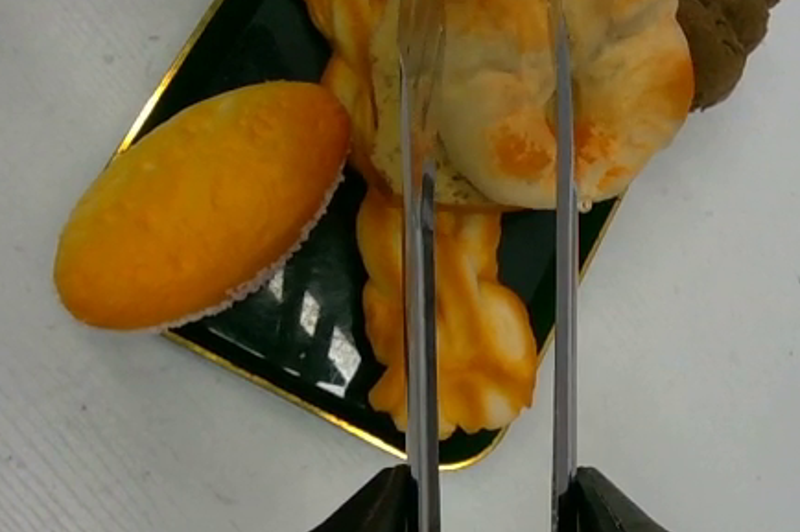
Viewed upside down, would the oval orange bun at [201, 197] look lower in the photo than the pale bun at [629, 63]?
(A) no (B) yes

(A)

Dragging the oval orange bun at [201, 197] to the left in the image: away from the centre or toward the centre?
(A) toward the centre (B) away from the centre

(B)

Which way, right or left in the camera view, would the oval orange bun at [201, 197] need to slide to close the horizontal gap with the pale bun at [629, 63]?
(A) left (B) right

(B)

